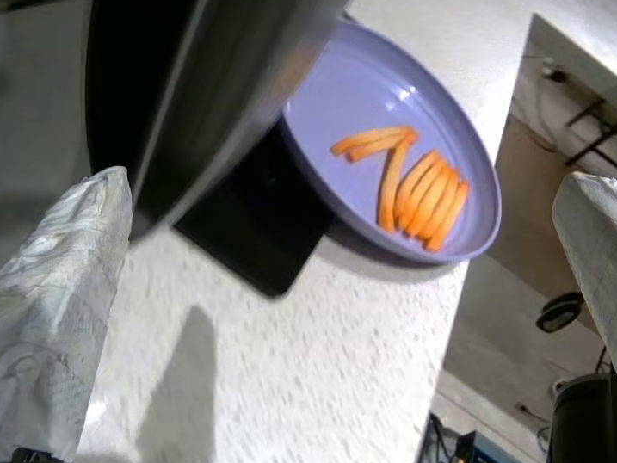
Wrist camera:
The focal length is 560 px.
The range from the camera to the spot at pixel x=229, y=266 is 29.3 centimetres.
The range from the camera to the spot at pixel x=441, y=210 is 38.9 centimetres.
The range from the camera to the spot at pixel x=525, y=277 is 175.4 centimetres.
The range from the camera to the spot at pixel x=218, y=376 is 25.9 centimetres.
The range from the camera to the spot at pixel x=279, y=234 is 31.8 centimetres.
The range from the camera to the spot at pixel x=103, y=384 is 23.3 centimetres.
